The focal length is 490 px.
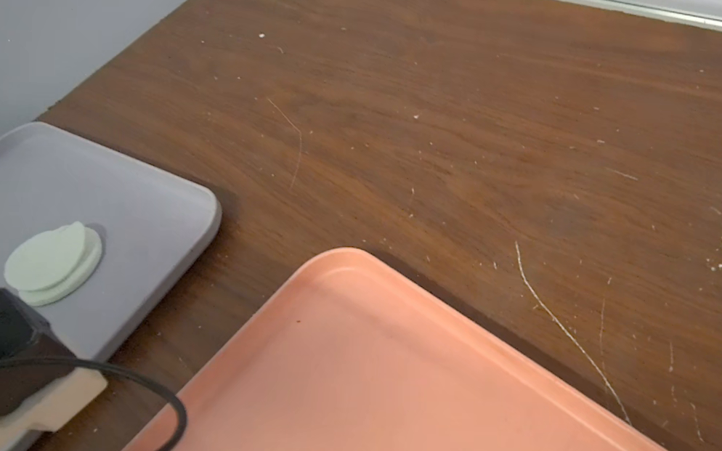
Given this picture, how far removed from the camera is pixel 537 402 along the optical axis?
24.2cm

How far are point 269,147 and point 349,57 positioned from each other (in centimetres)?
12.6

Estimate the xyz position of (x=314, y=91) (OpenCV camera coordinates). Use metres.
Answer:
(-0.036, -0.115, 0.518)

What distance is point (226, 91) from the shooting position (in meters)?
0.569

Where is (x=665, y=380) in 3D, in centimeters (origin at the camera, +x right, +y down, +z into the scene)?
(16.0, 7.5, 22.1)

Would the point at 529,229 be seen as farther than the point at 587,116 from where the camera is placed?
No

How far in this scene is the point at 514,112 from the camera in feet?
1.315

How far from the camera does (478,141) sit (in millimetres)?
393

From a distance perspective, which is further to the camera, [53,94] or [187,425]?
[53,94]

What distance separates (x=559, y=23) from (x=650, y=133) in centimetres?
16.4

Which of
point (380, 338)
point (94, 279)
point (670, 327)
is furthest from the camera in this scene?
point (94, 279)

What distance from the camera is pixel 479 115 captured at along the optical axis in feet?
1.356

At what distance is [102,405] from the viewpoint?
0.355m

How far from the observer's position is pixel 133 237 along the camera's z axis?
17.99 inches

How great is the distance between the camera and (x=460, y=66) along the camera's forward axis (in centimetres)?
46.6

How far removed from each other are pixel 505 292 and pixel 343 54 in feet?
1.091

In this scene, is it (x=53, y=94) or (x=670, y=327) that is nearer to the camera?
(x=670, y=327)

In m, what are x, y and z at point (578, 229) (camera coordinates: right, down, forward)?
(0.144, 0.001, 0.304)

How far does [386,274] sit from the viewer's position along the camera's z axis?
1.090ft

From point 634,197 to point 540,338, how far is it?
120 mm

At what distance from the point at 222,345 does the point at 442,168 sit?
0.197 m

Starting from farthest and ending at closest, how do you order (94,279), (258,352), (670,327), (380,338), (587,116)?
(94,279), (587,116), (258,352), (380,338), (670,327)

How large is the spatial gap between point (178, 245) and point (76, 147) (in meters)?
0.201
